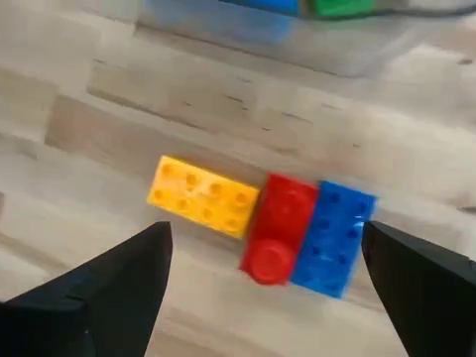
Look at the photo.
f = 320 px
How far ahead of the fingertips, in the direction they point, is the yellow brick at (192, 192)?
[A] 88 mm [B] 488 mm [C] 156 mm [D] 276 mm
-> [A] 88 mm
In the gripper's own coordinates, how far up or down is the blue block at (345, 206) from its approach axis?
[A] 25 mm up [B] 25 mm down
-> [B] 25 mm down
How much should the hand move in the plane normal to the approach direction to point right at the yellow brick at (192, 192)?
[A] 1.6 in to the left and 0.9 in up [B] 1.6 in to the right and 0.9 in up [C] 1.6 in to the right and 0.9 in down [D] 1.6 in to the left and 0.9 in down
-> [D] 1.6 in to the left and 0.9 in down
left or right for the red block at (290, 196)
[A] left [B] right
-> [B] right
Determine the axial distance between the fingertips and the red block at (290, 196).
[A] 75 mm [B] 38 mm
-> [A] 75 mm
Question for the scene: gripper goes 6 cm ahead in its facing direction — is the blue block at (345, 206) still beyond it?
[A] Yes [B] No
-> [A] Yes
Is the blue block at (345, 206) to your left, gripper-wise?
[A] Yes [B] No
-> [B] No
